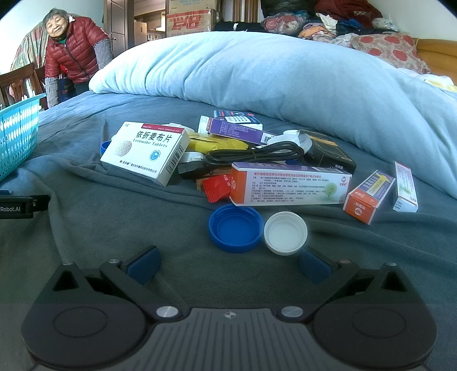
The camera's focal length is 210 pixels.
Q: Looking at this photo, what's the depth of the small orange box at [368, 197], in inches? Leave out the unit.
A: 6.3
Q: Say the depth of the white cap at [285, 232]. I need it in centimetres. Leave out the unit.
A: 14.4
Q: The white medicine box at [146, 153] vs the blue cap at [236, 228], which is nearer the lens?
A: blue cap
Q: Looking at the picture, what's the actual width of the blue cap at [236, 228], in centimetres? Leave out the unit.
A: 3.8
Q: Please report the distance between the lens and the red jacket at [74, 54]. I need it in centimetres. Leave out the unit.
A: 97.3
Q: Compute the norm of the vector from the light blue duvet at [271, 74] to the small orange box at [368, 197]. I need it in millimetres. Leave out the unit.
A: 287
